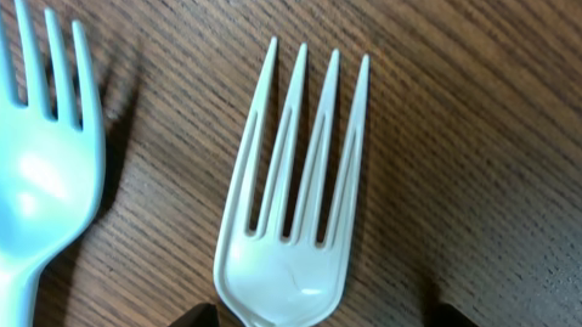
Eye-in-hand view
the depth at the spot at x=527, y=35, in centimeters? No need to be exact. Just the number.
7

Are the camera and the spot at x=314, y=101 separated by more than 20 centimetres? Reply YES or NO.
NO

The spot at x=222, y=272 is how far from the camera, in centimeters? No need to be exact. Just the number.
9

